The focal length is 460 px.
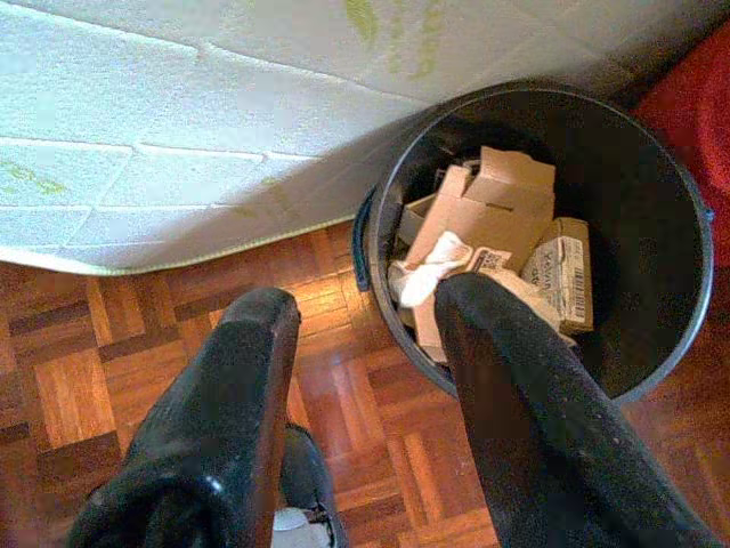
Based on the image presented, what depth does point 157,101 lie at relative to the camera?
285 mm

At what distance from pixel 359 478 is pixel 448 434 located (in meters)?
0.141

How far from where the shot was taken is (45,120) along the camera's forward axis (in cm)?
26.9

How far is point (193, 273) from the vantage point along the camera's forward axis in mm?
657

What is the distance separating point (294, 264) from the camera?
2.150 feet

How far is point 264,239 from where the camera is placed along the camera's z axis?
0.698 metres

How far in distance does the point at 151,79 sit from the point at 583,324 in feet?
1.461

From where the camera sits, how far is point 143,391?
2.129ft

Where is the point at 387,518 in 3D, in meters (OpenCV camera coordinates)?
(0.030, 0.352, 0.650)

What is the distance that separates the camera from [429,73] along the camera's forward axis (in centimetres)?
36.2

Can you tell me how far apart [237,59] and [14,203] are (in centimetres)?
22.8

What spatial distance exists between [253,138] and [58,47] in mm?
153

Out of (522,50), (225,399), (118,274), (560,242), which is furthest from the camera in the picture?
(118,274)

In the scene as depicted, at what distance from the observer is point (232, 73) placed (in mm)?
283

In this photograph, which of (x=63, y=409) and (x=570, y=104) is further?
(x=63, y=409)

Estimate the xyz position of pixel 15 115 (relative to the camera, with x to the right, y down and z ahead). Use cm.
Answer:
(-19.5, -8.5, 25.6)

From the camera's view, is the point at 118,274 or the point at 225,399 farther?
the point at 118,274

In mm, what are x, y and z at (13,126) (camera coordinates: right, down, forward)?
(-203, -82, 264)

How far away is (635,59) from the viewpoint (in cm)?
44.0

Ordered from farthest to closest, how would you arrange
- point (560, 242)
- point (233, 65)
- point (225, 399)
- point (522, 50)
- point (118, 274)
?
point (118, 274) → point (560, 242) → point (522, 50) → point (233, 65) → point (225, 399)

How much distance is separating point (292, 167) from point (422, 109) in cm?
13.2

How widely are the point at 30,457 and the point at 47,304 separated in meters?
0.215

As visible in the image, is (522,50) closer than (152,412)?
No
